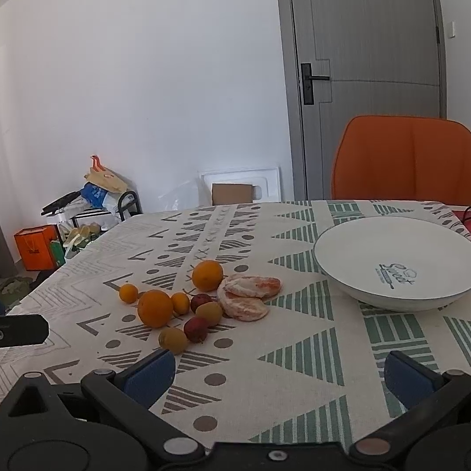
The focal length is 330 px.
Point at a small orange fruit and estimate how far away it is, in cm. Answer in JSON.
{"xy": [155, 307], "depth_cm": 32.4}
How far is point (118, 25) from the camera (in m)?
1.367
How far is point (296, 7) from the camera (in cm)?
129.2
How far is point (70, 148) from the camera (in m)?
1.784
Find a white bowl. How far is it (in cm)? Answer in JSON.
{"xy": [389, 262], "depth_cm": 40.2}
